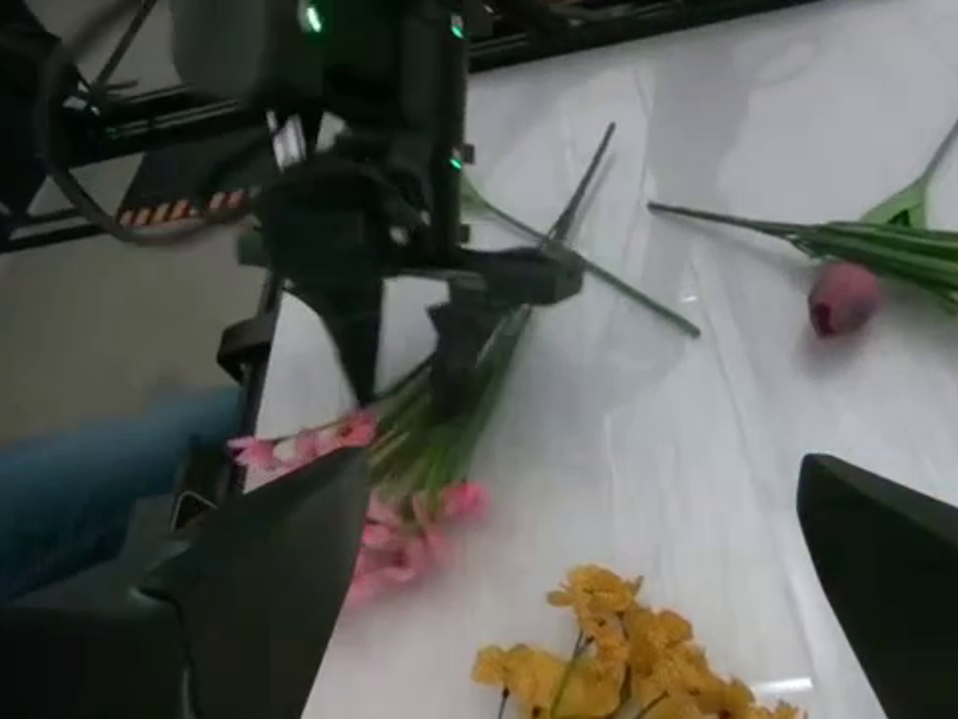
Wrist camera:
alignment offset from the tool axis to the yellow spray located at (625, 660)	Right 28 millimetres, down 143 millimetres.
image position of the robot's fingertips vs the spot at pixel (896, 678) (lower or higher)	Higher.
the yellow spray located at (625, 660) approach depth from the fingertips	100 millimetres.
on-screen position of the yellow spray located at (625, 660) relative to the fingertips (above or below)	Below.
